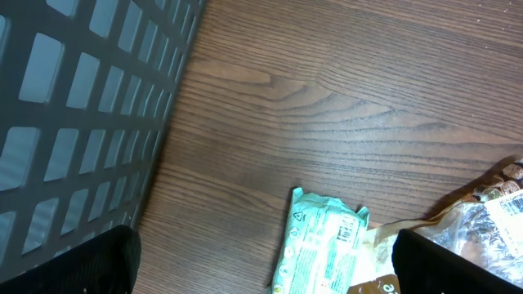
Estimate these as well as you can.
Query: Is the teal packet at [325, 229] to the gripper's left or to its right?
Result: Right
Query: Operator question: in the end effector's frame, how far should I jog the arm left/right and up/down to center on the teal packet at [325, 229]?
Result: Right: 6 cm, down: 11 cm
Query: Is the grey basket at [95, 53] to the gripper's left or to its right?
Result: Left
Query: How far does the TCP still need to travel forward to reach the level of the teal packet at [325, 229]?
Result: 13 cm
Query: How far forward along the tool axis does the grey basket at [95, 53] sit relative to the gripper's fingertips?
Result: 7 cm
